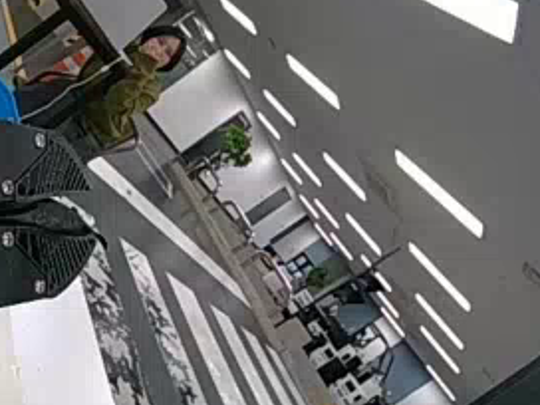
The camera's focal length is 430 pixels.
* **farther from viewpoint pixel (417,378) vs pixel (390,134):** Pixel (417,378)
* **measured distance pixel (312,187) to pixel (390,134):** 3.39m
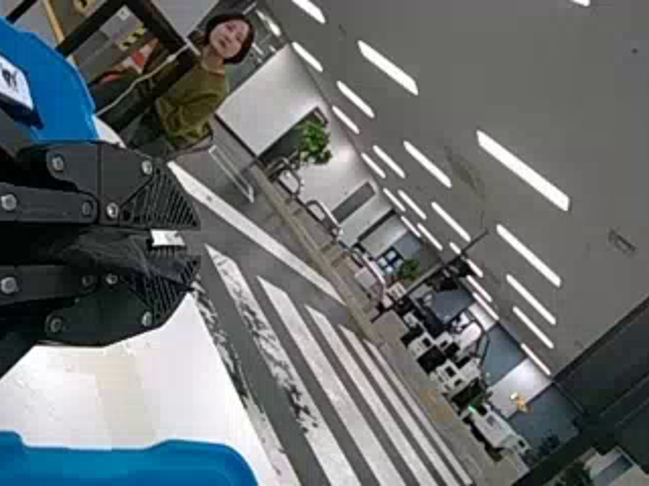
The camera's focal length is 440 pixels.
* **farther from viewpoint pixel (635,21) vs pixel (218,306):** Pixel (218,306)
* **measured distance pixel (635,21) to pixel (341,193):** 5.19m
